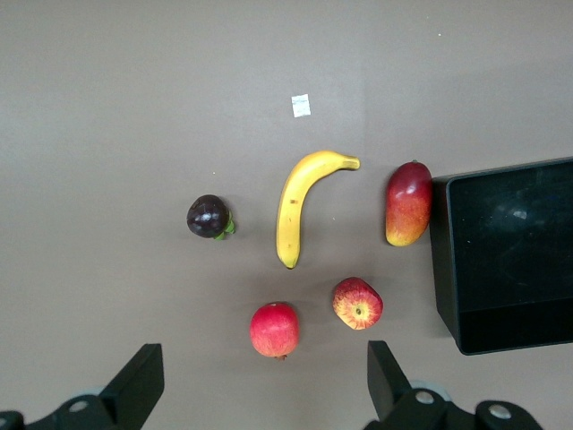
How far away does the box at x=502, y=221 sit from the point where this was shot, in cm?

It's 52.2 centimeters away.

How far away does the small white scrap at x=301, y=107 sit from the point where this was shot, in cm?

It's 50.3 centimeters away.

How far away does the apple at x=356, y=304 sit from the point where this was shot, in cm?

It's 48.8 centimeters away.

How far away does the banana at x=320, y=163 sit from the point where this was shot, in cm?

It's 48.9 centimeters away.

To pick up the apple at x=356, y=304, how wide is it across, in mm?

Around 76 millimeters, I'd say.

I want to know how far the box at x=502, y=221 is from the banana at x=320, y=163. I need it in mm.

Straight line: 293 millimeters.

